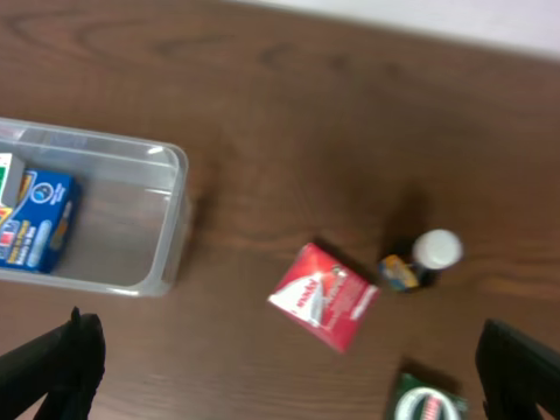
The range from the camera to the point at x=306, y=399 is 36cm.
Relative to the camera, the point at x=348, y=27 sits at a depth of 51cm.
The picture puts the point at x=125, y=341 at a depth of 37cm.
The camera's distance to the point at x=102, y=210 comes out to 41cm.
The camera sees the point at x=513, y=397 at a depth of 8cm.
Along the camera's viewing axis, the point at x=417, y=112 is 47cm out.
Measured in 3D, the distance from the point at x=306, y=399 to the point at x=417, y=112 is 35cm.
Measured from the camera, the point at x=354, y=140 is 45cm away.
